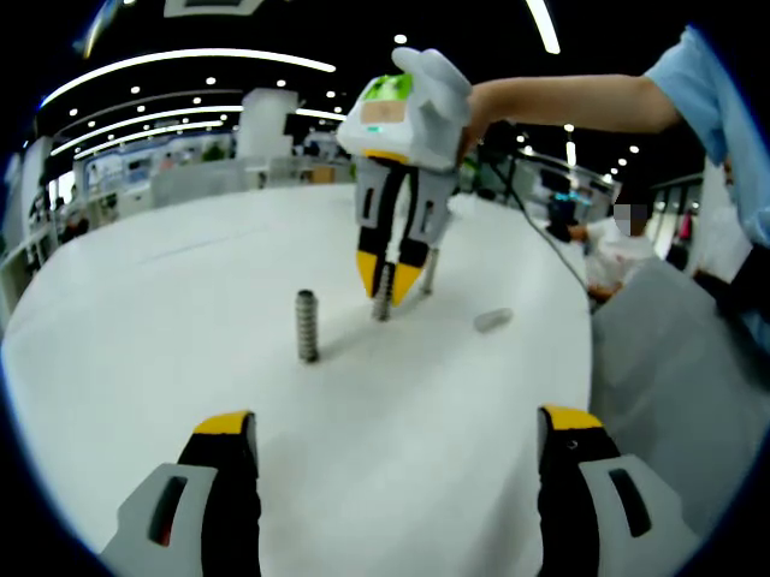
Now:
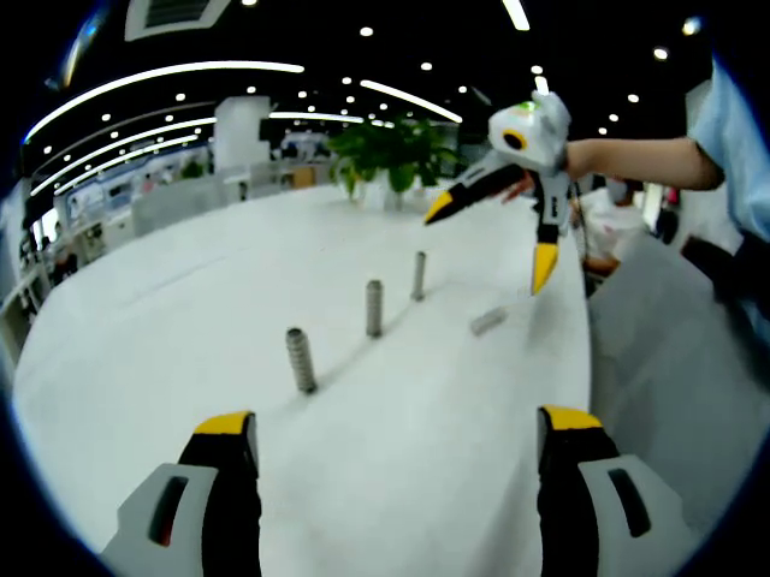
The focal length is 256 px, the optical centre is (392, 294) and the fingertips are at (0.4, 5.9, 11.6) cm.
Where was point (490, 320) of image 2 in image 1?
[496, 319]
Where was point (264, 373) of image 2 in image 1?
[266, 340]
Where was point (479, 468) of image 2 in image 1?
[477, 459]
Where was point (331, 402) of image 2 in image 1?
[333, 376]
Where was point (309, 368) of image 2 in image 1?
[314, 334]
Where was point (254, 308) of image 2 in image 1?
[263, 281]
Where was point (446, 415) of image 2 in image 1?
[447, 403]
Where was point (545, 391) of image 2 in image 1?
[546, 390]
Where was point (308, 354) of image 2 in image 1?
[315, 318]
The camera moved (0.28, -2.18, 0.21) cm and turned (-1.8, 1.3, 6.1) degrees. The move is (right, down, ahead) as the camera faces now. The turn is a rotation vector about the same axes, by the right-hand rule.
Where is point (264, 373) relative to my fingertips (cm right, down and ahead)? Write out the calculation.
Same point in image 1: (266, 340)
Lens distortion: too large to triangulate
Estimated depth ≈ 19.1 cm
Right of the camera ≈ -10.9 cm
Down from the camera ≈ 6.8 cm
Offset = (right, down, depth) − fingertips = (-10.9, 6.8, 19.1) − (0.4, 5.9, 11.6) = (-11.3, 0.9, 7.5) cm
Would closing now pinch that exact spot? no
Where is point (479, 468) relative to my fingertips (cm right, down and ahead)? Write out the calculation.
Same point in image 1: (477, 459)
Lens distortion: too large to triangulate
Estimated depth ≈ 13.1 cm
Right of the camera ≈ 5.7 cm
Down from the camera ≈ 11.3 cm
Offset = (right, down, depth) − fingertips = (5.7, 11.3, 13.1) − (0.4, 5.9, 11.6) = (5.3, 5.4, 1.5) cm
Would closing now pinch that exact spot? no
